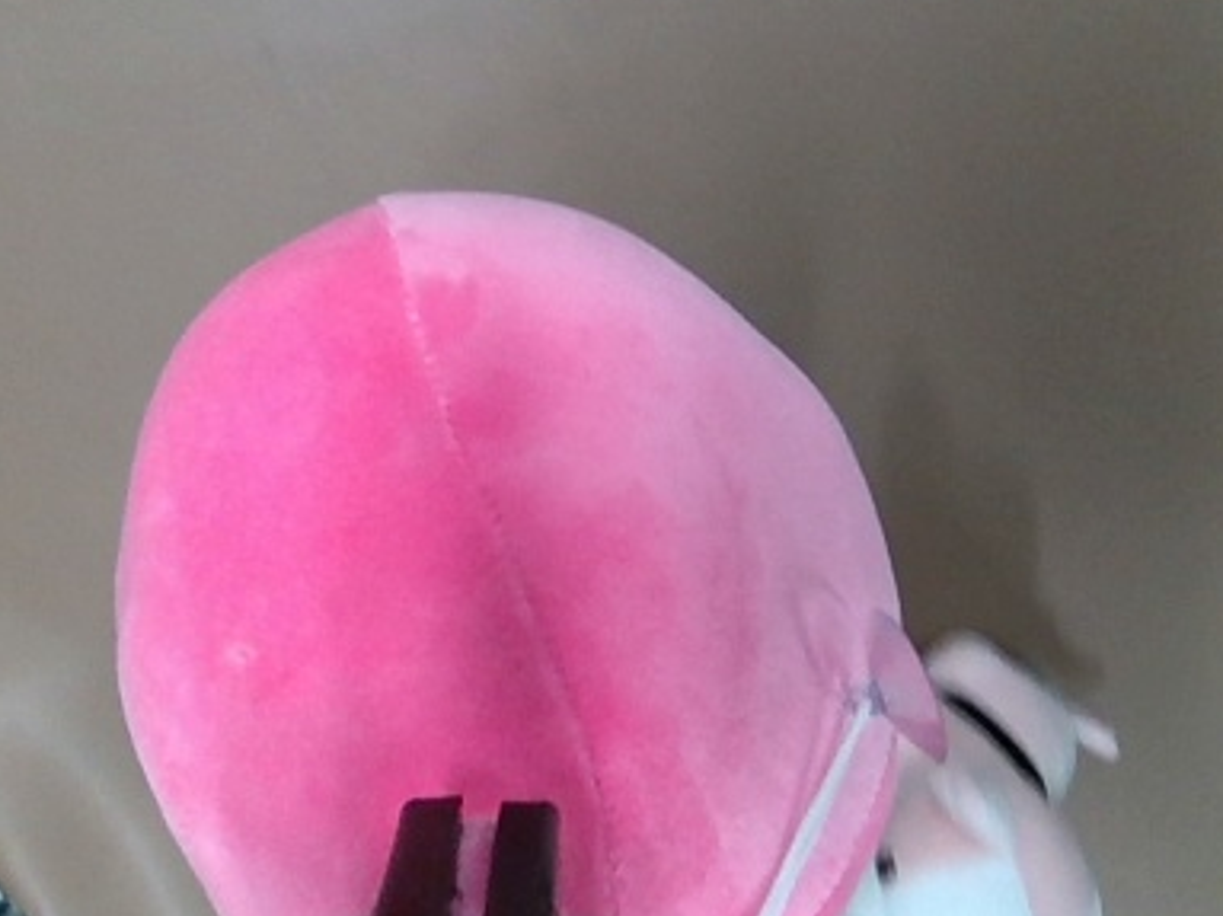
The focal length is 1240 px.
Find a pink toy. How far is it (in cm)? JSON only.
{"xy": [499, 525], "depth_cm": 18.2}
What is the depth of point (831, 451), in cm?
21.1
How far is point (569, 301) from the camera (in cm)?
19.9
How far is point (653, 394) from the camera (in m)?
0.195
